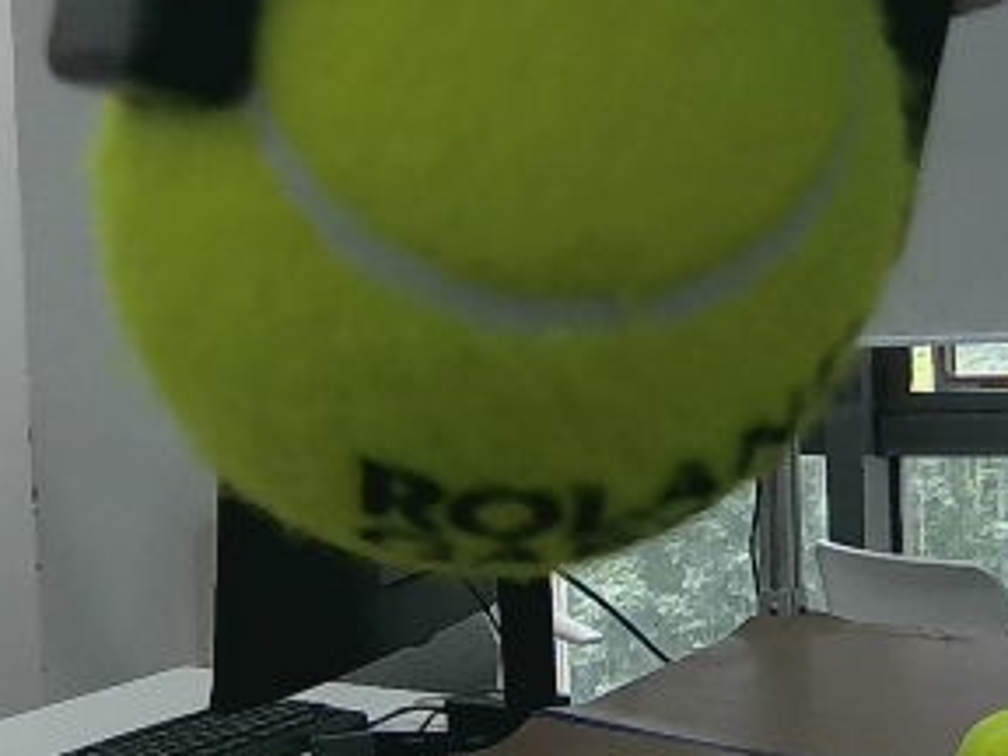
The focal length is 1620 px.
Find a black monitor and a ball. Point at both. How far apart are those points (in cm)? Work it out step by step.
Black monitor: at (309, 617), depth ≈ 106.8 cm
Ball: at (519, 267), depth ≈ 11.1 cm
Difference across the image ≈ 22.0 cm
Depth difference = 106.8 - 11.1 = 95.7 cm
Total distance = √(difference across the image² + depth difference²) = √(22.0² + 95.7²) = 98.2 cm
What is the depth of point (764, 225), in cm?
11.7
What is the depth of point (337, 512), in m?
0.121
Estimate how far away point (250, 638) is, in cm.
100.4
